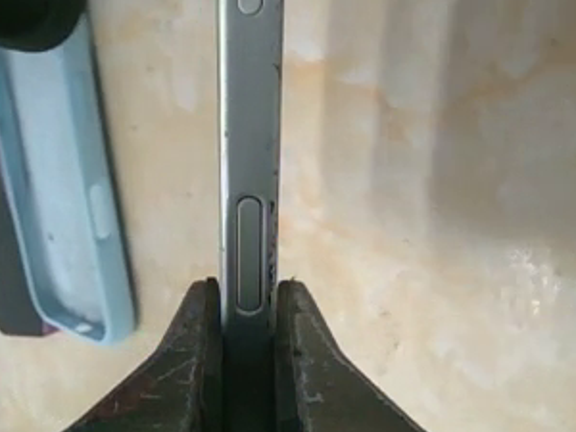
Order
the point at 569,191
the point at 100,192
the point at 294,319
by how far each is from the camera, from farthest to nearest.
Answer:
the point at 100,192, the point at 569,191, the point at 294,319

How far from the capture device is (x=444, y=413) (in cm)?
20.7

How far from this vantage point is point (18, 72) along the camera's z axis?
0.338 meters

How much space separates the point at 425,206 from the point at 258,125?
101 mm

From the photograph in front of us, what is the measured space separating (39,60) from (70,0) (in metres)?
0.121

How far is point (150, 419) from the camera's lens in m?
0.087

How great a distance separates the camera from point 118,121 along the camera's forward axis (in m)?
0.293

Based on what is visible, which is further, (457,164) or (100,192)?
(100,192)

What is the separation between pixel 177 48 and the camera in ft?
0.840

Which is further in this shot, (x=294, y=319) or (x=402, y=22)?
(x=402, y=22)

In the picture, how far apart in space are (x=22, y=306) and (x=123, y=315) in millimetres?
98

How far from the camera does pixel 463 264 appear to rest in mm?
191

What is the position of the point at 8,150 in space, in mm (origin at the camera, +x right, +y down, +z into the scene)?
(-119, -28, 350)

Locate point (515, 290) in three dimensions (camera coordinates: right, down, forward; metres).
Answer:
(0.049, 0.016, 0.182)

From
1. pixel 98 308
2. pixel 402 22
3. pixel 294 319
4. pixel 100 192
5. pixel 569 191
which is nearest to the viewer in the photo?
pixel 294 319

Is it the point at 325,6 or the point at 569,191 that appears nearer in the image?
the point at 569,191

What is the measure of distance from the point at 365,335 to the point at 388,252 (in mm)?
27

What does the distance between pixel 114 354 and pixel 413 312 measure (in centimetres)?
17.1

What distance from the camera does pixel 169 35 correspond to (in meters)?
0.258

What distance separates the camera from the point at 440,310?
0.658 ft

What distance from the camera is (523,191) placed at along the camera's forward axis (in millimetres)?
175

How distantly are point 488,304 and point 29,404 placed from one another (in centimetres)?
31.1

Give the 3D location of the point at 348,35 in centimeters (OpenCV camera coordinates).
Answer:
(1.5, -4.4, 20.1)
